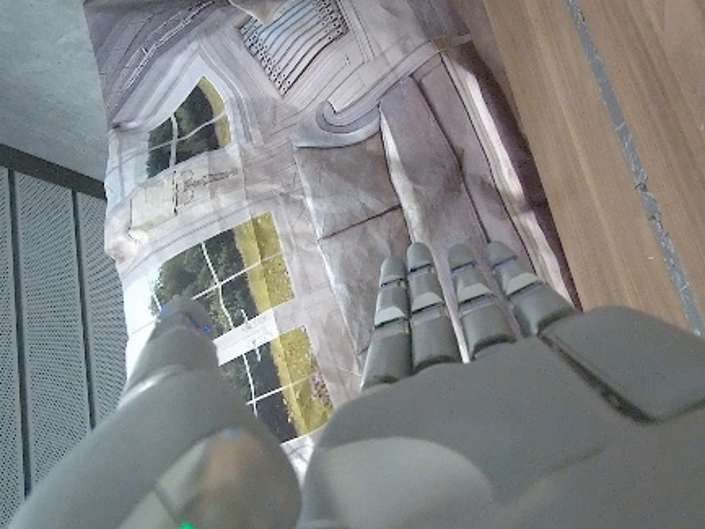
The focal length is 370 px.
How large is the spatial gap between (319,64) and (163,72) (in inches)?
13.89

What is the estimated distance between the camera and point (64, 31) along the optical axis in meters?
1.096

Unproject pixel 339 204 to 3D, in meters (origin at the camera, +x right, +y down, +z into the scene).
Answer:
(-0.017, -0.092, 0.626)

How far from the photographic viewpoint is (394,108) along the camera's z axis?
2.078 feet

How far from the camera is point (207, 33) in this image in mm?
753

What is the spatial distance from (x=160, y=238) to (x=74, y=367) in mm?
1019

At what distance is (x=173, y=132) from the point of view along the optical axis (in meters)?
0.829

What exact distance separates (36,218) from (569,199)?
168.5 centimetres

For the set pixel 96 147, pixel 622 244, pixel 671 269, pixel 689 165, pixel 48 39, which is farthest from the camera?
pixel 96 147

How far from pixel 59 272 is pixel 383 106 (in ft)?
4.509

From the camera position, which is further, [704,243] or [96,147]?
[96,147]

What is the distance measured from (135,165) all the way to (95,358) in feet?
3.149

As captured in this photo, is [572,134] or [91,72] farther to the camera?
[91,72]

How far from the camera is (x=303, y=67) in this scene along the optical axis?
688mm

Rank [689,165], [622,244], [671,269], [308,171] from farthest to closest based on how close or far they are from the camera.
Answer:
1. [308,171]
2. [622,244]
3. [671,269]
4. [689,165]

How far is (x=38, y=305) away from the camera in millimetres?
1359

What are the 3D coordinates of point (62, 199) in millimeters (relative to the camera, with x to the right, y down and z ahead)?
(-1060, -219, 1518)

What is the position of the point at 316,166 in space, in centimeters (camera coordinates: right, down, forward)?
(-5.8, -15.9, 67.1)

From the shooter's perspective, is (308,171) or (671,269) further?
(308,171)

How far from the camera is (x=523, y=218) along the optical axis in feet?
1.768

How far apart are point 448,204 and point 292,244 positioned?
0.875ft

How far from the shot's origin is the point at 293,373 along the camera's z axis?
0.574m

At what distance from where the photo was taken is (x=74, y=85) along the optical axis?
1246mm
